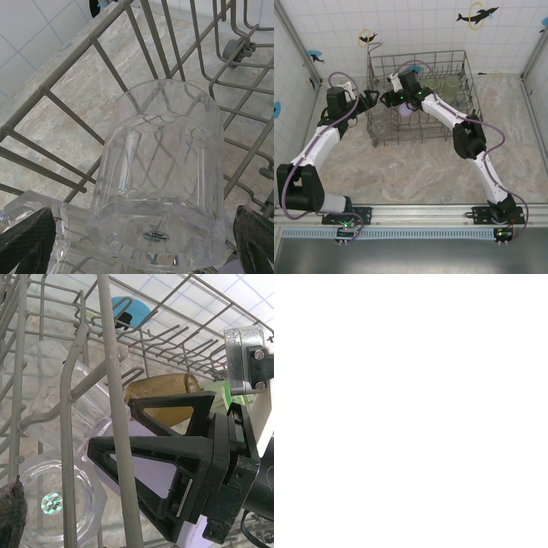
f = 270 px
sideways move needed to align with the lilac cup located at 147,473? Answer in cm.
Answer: 0.3 cm left
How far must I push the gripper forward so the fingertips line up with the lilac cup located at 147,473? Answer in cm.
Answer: 8.4 cm
